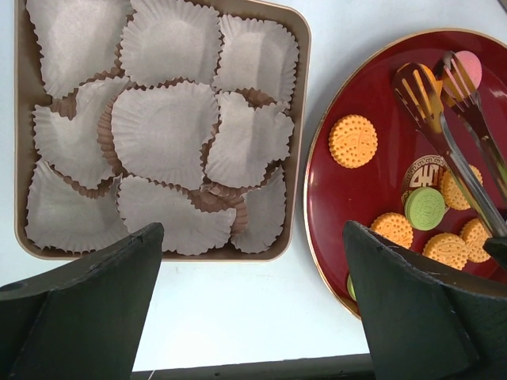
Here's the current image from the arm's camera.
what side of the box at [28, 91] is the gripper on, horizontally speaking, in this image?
Right

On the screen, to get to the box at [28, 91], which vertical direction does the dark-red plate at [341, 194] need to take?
Up

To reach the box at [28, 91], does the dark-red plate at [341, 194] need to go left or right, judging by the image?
Left

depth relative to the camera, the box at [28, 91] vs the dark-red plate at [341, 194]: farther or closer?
Closer

